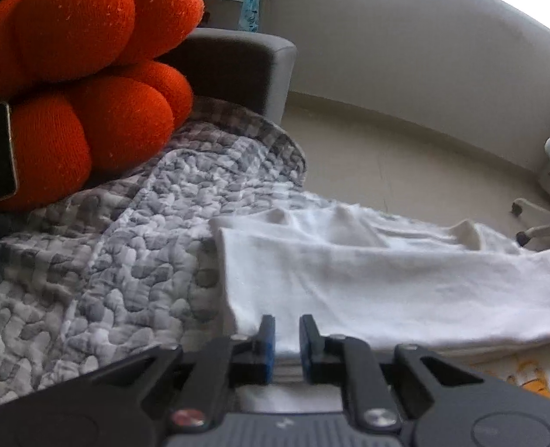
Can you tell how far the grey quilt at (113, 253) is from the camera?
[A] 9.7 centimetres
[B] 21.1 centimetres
B
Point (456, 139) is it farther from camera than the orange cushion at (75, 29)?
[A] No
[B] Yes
B
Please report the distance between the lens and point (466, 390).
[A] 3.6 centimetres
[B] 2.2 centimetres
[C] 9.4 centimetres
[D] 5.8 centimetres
D
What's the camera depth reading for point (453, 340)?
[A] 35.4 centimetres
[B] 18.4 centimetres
B
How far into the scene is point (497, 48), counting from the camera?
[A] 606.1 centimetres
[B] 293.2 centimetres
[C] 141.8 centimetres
C
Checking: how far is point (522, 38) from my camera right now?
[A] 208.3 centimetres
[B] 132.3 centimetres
B
